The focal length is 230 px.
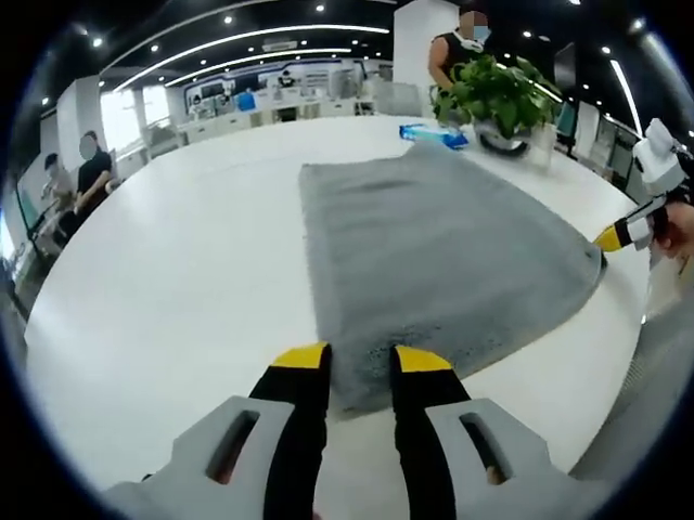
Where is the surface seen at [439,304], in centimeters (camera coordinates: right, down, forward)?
(5.5, 3.5, 14.2)

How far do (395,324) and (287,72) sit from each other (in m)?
6.095

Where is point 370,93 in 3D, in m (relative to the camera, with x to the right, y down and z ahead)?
(0.190, -2.152, 2.590)

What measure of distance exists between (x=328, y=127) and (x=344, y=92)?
280.3 cm

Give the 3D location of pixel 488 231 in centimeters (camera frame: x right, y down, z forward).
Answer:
(13.1, -2.1, 20.1)

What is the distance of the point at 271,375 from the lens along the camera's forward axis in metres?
0.078

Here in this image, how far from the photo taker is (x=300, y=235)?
0.691ft

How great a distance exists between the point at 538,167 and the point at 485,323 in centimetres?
65.2

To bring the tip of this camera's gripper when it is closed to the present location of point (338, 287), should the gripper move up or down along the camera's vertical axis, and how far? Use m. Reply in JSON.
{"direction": "up", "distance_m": 0.026}

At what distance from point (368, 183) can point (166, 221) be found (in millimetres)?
290

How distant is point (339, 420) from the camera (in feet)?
0.304

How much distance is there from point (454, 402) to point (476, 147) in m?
0.675

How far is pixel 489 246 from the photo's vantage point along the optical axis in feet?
0.608

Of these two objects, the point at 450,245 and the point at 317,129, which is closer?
the point at 450,245

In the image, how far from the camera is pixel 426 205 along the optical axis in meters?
0.236

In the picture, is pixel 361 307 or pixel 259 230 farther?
pixel 259 230

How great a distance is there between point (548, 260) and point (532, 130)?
50.5 centimetres

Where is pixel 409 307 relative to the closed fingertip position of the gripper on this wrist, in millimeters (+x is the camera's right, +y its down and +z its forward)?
(37, -15, 18)

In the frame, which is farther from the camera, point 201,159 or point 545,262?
point 201,159

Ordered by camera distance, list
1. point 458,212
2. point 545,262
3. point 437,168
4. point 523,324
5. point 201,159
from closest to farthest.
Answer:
point 523,324, point 545,262, point 458,212, point 437,168, point 201,159

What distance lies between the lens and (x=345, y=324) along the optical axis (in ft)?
0.440

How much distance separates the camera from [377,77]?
4.396 m

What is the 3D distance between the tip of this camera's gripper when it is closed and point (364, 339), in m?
0.008

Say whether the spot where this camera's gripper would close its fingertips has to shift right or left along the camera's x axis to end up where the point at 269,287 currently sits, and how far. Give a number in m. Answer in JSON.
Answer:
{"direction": "left", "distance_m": 0.062}

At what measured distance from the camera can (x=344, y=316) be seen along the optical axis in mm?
138

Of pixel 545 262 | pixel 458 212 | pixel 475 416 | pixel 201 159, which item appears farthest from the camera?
pixel 201 159

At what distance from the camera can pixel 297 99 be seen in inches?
98.93
